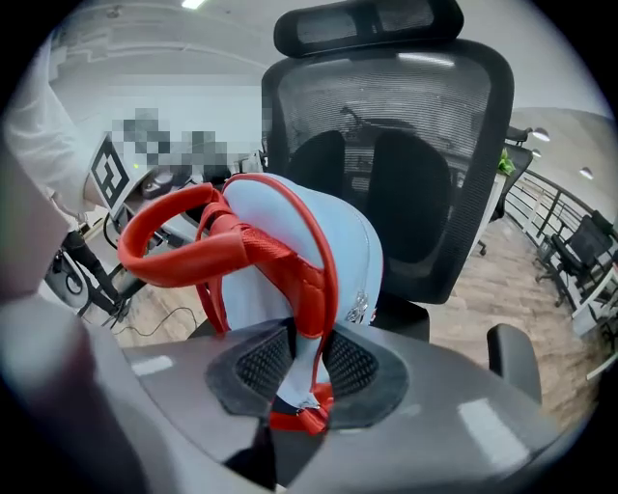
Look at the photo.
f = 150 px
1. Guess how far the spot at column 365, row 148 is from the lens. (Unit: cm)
22.7 cm, roughly.
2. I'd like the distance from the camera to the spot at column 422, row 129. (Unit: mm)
About 163 mm.
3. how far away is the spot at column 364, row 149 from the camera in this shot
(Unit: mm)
I'd say 230 mm.
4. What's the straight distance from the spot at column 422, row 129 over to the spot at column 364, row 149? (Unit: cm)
roughly 10.8 cm
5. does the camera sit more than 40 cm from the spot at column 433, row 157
No
